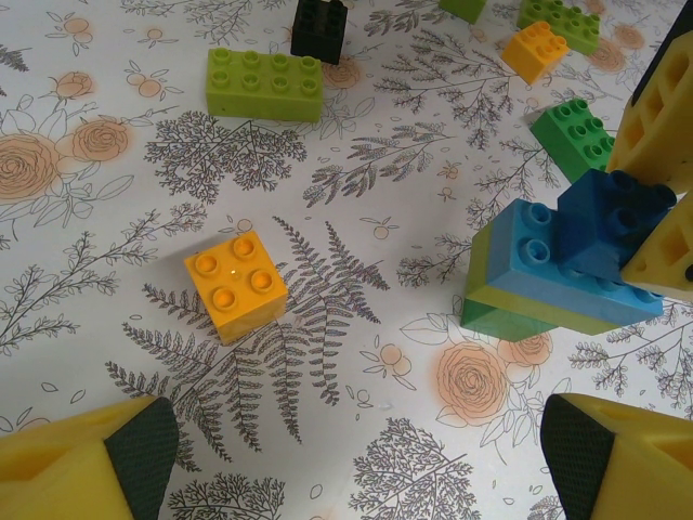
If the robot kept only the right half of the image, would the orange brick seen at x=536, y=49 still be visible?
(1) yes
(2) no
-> 1
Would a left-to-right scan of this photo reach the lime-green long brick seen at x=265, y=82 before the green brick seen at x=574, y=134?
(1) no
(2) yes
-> 2
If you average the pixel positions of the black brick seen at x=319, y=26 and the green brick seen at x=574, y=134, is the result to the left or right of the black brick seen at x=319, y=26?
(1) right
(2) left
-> 1
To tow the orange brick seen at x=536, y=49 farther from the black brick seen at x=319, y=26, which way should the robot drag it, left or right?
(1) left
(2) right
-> 2
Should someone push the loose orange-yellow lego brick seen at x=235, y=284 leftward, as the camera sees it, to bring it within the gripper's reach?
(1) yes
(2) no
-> 2
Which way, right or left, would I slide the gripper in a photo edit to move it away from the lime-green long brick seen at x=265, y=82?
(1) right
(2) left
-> 1
